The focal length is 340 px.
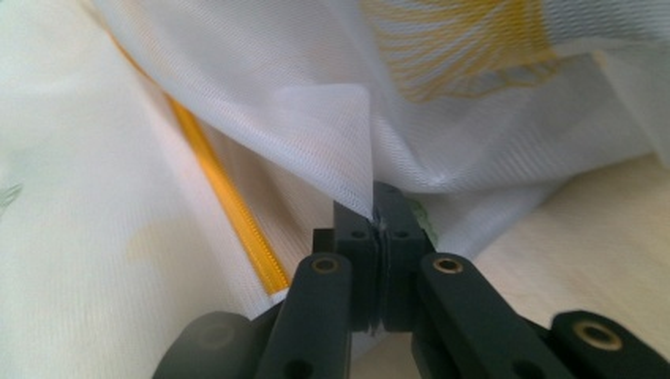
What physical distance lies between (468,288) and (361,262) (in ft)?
0.08

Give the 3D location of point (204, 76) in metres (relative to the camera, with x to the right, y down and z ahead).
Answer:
(-0.059, -0.051, 0.156)

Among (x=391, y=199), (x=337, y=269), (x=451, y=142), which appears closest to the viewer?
(x=337, y=269)

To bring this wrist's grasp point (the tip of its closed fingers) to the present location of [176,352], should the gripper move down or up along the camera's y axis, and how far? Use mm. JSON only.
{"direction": "down", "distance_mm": 18}

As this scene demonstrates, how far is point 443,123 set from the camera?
13.2 cm

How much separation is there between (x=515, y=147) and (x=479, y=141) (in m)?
0.01

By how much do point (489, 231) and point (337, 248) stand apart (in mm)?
76

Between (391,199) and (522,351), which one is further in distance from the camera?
(391,199)

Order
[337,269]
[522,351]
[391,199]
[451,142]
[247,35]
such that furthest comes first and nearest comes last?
[247,35], [451,142], [391,199], [337,269], [522,351]

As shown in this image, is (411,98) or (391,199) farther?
(411,98)

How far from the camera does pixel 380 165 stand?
129 mm

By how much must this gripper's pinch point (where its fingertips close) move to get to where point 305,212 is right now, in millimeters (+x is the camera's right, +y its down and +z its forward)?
(-22, 4, 42)

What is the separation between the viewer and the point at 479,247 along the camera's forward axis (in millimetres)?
128

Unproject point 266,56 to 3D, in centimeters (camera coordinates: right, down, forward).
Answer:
(-3.0, -5.9, 15.1)

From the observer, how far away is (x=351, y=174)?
0.11 meters

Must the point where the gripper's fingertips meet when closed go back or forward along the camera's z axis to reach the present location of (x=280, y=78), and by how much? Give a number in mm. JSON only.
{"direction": "forward", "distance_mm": 40}

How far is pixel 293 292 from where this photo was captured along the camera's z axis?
2.47 inches

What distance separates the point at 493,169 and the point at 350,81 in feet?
0.22

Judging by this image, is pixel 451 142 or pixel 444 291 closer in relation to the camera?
pixel 444 291

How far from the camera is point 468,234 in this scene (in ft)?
0.42

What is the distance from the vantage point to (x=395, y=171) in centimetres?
12.8

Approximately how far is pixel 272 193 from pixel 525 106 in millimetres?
111

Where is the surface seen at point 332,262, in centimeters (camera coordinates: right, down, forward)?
(0.0, 1.6, 7.3)

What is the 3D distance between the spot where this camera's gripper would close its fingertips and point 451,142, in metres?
0.04

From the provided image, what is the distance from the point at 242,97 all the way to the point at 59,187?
4.93 inches

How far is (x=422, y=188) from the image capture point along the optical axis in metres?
0.13

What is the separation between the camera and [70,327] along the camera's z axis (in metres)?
0.15
